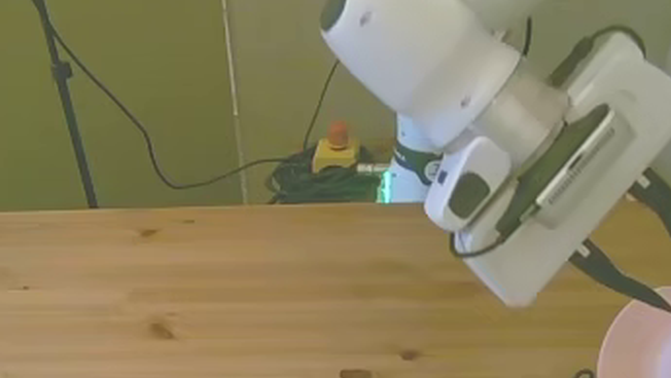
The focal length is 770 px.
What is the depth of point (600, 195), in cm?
55.2
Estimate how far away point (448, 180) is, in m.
0.552
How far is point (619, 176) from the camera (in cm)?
55.0
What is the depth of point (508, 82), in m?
0.514
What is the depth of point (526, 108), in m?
0.516
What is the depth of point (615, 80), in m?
0.538
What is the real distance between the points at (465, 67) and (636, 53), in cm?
12.8
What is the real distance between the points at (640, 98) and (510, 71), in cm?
9.7
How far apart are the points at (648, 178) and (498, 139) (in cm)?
12.6
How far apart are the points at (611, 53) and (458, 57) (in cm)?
11.6
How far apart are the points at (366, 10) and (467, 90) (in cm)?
8.5
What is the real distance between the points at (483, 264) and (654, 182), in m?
0.139
